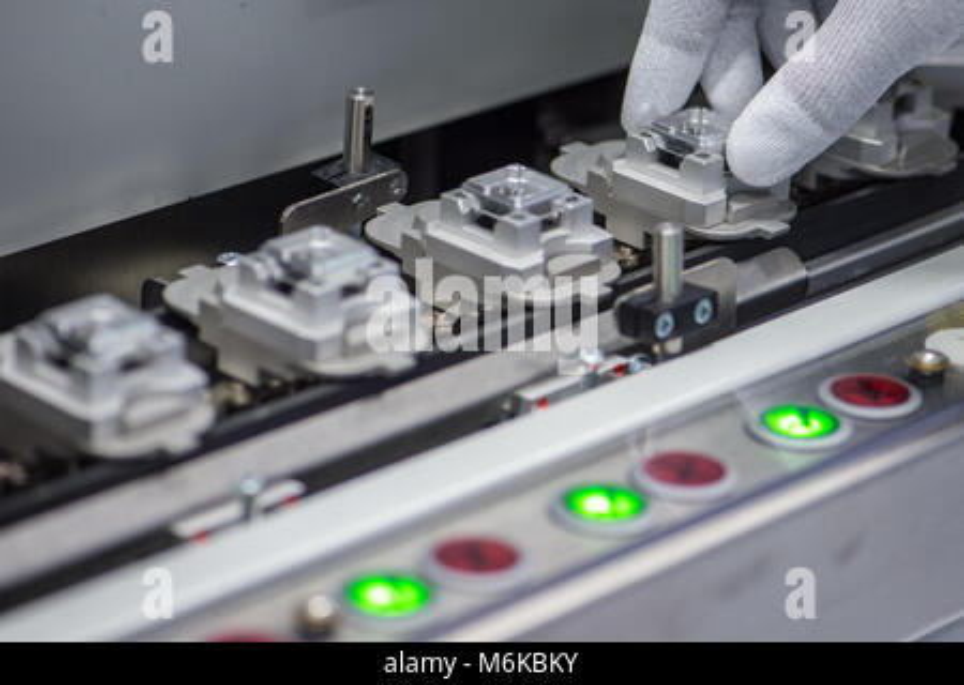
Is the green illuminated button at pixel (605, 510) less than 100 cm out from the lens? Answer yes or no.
Yes
